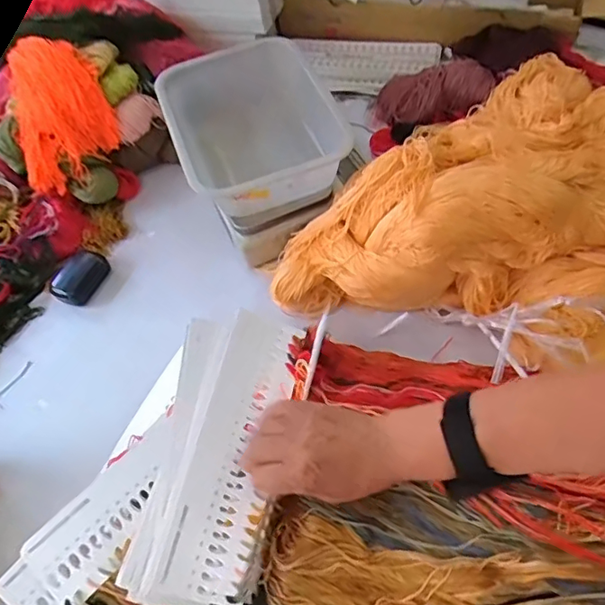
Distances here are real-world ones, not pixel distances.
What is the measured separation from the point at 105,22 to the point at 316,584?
803mm

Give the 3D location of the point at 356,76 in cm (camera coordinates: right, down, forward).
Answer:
(9.5, -39.0, 91.7)

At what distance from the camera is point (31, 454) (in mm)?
610

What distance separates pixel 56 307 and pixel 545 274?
62.5 cm

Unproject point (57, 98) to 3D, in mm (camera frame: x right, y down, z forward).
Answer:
(-325, -271, 734)

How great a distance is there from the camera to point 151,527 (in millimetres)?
474

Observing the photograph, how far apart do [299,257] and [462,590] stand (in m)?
0.392

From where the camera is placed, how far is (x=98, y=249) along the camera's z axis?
76.8 cm

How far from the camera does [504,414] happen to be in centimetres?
35.2

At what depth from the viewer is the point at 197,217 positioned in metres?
0.768

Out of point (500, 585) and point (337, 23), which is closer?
point (500, 585)

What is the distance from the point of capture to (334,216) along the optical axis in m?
0.614

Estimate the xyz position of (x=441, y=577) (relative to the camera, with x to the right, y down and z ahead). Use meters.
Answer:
(0.115, 0.227, 0.417)

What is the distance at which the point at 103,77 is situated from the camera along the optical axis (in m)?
0.760

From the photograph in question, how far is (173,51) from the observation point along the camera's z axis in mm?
882

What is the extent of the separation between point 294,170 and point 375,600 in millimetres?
457

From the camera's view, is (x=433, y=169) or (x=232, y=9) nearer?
(x=433, y=169)

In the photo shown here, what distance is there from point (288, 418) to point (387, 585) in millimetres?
163

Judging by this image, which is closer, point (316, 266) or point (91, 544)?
point (91, 544)

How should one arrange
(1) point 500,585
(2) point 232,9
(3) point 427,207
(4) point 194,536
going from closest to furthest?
(1) point 500,585, (4) point 194,536, (3) point 427,207, (2) point 232,9

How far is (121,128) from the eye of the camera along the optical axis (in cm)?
77.8

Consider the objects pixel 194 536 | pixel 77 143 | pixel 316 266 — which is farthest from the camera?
pixel 77 143

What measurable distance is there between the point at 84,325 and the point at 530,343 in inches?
21.86
